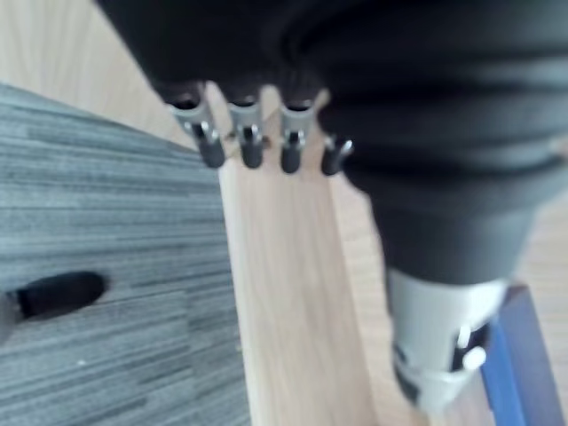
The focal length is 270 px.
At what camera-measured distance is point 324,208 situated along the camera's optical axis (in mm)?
809

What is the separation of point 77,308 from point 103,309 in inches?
1.58

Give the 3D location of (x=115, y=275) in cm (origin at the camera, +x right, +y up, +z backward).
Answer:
(-33.5, -10.8, -51.7)

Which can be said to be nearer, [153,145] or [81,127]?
[81,127]

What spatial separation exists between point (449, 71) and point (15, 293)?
59.9cm

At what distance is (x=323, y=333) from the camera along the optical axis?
70.2 centimetres

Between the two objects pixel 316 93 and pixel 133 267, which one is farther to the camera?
pixel 133 267

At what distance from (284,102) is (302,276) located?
63.7 centimetres

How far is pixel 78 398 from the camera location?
1.459 feet

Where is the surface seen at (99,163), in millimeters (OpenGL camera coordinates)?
(-382, 111, -541)

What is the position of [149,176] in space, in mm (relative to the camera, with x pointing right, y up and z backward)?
(-310, 95, -593)

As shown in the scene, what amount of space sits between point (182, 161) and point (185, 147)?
3.8 centimetres

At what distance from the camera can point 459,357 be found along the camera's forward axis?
48 millimetres

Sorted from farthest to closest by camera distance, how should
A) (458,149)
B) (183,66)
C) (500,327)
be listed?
(500,327)
(183,66)
(458,149)

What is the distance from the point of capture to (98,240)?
20.19 inches

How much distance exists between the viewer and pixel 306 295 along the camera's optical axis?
27.48 inches

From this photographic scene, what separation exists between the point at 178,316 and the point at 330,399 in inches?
16.85

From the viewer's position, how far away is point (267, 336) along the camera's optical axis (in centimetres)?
61.3

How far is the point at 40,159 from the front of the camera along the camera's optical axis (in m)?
0.48

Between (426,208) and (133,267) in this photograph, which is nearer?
(426,208)

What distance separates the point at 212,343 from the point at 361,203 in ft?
1.70

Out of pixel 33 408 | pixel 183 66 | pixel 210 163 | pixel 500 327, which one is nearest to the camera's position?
pixel 183 66

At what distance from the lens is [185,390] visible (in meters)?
0.55
